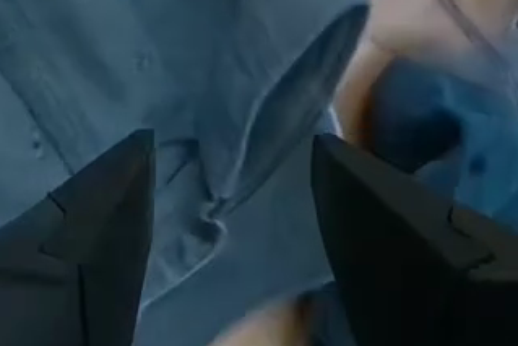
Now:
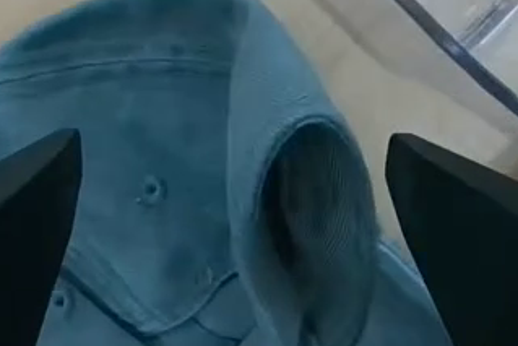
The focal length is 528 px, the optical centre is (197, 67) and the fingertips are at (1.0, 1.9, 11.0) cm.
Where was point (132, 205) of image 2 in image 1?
[127, 63]
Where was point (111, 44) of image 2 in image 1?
out of view
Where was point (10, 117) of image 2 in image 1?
out of view
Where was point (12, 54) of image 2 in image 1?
out of view
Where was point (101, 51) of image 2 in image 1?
out of view
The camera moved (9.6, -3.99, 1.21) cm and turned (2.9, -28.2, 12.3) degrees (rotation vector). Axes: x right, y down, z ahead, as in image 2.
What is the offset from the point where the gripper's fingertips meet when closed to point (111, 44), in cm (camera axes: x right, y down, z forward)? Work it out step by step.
Match in image 1: out of view, so can't triangulate
Depth by eye ≈ 15.9 cm
Right of the camera = (x - centre x) × depth / focal length = (111 - 197) × 15.9 / 528 = -2.6 cm
Down from the camera = (y - centre y) × depth / focal length = (44 - 67) × 15.9 / 528 = -0.7 cm
From the fingertips = (right, down, depth) - fingertips = (-2.6, -0.7, 15.9) - (1.0, 1.9, 11.0) = (-3.6, -2.6, 4.9) cm
Between the fingers? no
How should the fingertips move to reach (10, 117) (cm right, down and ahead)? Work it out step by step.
Match in image 1: out of view, so can't triangulate
Depth by eye ≈ 15.2 cm
Right of the camera = (x - centre x) × depth / focal length = (10 - 197) × 15.2 / 528 = -5.4 cm
Down from the camera = (y - centre y) × depth / focal length = (117 - 67) × 15.2 / 528 = 1.4 cm
From the fingertips = (right, down, depth) - fingertips = (-5.4, 1.4, 15.2) - (1.0, 1.9, 11.0) = (-6.4, -0.5, 4.2) cm
Between the fingers? no
